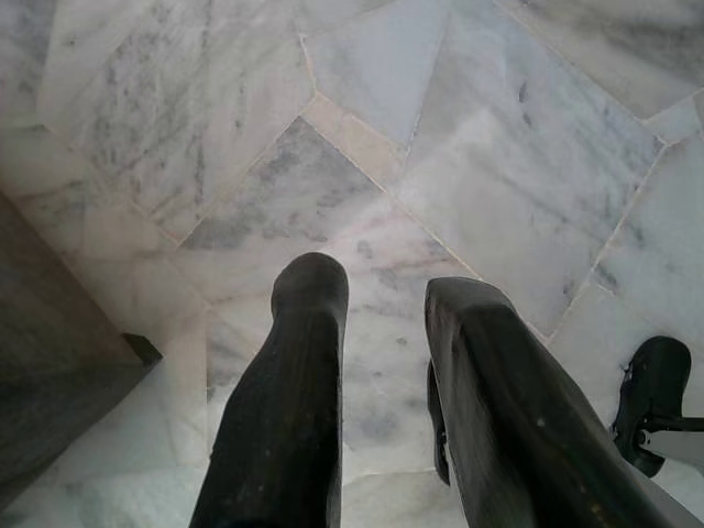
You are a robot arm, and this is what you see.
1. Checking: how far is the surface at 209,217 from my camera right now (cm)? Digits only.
68.1
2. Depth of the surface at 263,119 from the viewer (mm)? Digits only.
677
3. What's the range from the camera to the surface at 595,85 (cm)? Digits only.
62.3
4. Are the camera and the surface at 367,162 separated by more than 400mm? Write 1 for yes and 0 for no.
1
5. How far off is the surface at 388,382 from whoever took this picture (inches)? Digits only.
25.1
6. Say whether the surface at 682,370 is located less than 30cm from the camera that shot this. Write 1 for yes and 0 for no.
0
